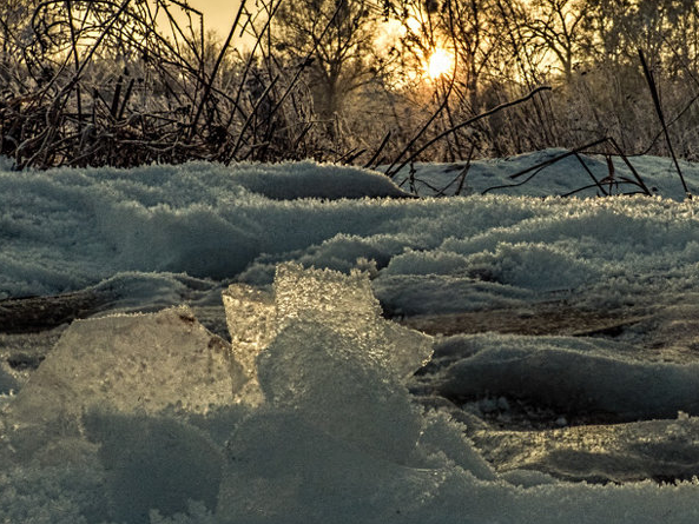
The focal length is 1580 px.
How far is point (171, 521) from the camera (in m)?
0.758
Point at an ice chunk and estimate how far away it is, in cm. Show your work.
Location: (129, 369)
Opposite edges: (15, 398), (232, 356)
Apparent size = sqrt((232 - 15)**2 + (398 - 356)**2) = 221 px
Real size ~ 12.0 cm
Depth = focal length * real size / apparent size = 1580 * 12.0 / 221 = 85.8 cm
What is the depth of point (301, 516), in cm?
76.3
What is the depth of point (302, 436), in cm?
78.3
